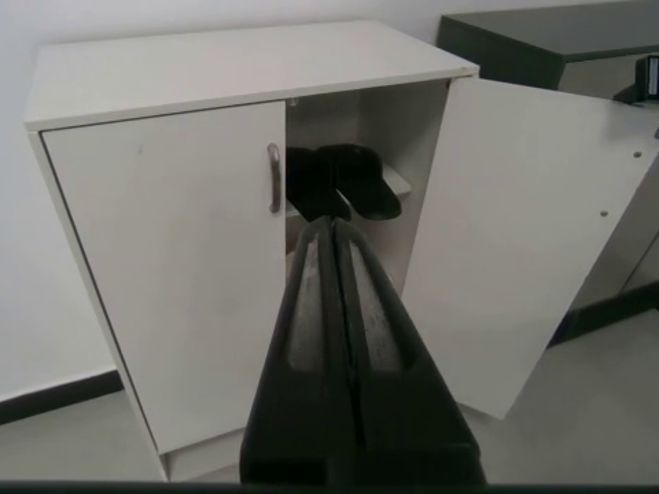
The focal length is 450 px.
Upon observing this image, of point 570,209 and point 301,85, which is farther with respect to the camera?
point 570,209

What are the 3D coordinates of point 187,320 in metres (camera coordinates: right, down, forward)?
(-0.206, 0.106, 0.631)

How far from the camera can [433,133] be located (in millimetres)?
674

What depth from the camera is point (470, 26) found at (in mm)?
781

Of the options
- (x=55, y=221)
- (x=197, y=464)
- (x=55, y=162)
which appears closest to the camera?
(x=55, y=162)

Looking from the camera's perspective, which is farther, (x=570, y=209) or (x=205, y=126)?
(x=570, y=209)

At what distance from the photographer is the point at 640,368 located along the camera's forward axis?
1379 mm

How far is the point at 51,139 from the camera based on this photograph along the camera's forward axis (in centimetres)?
42.2

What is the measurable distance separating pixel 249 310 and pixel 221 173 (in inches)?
9.27

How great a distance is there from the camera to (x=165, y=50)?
585 millimetres

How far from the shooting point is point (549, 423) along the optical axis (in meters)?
1.19

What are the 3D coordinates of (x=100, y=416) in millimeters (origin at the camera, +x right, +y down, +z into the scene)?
(-514, 382, 959)

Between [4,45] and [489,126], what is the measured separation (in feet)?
2.22

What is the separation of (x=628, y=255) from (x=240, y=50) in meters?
1.15

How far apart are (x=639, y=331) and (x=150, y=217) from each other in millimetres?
1559

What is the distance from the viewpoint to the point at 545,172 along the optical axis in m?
0.66

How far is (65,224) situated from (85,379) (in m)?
0.64

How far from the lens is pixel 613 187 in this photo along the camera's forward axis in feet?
2.15

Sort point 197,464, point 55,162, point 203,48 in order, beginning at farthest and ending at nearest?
point 197,464 > point 203,48 > point 55,162

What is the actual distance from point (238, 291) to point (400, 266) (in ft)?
1.07

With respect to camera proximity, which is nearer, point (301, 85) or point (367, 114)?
point (301, 85)

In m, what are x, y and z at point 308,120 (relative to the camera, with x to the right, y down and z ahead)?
(-0.041, -0.235, 0.830)

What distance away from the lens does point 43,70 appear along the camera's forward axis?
519 mm
